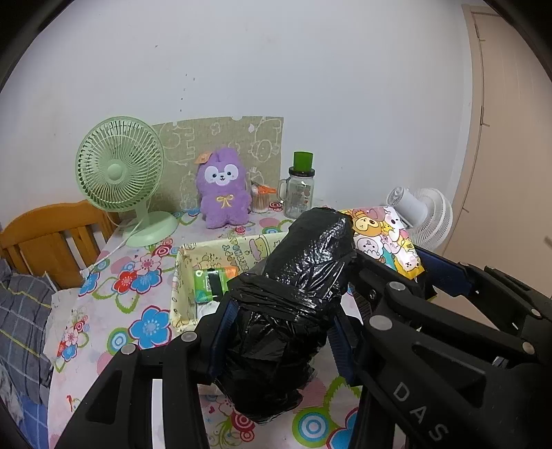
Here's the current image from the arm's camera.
the green lid at pixel x=303, y=161 is the destination; in depth from the camera, the green packet at pixel x=206, y=282 goes farther
the depth move for the green lid at pixel x=303, y=161 to reach the mint-green fan at pixel x=120, y=169, relative to the camera, is closer
Looking at the image, the mint-green fan at pixel x=120, y=169 is positioned relative to the pale printed fabric box at pixel x=182, y=276 in this vertical direction: up.
In this photo, the way the mint-green fan at pixel x=120, y=169 must go, left or right, to reach the green lid at pixel x=303, y=161 is right.
